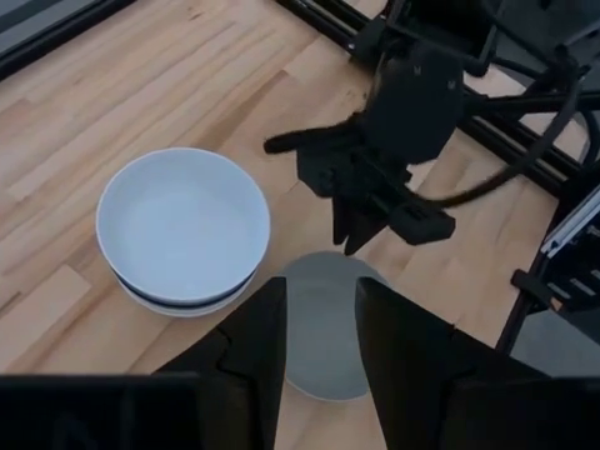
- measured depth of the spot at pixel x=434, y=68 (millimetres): 274
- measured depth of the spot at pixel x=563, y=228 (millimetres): 628
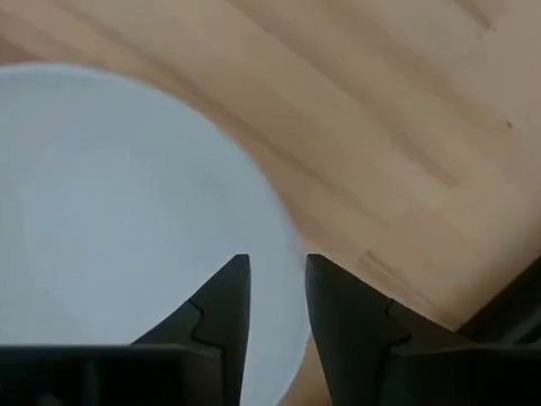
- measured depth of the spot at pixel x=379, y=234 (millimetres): 169
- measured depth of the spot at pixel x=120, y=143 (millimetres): 149
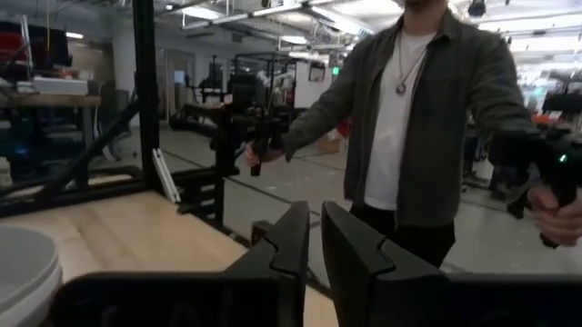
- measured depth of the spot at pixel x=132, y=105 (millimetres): 711
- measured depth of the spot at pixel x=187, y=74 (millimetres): 5337
